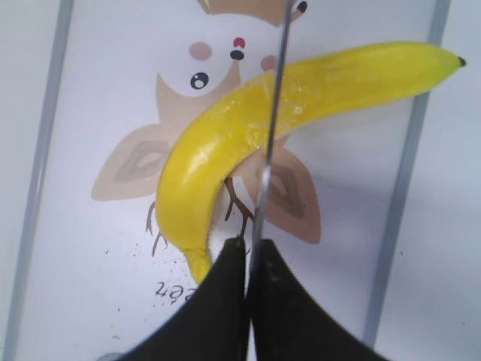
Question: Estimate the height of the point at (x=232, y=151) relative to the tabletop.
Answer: 1.2 inches.

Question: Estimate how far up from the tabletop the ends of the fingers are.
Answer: 4.0 inches.

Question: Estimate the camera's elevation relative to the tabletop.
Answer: 8.7 inches.

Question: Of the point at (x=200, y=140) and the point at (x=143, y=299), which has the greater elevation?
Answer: The point at (x=200, y=140).

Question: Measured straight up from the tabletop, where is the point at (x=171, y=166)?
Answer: 1.2 inches.

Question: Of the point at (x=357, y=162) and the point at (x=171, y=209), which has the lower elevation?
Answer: The point at (x=357, y=162).

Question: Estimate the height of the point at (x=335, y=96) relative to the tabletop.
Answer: 1.2 inches.

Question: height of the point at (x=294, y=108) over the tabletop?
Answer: 1.2 inches.

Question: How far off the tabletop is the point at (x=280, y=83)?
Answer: 1.2 inches.

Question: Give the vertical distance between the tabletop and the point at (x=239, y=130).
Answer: 1.3 inches.

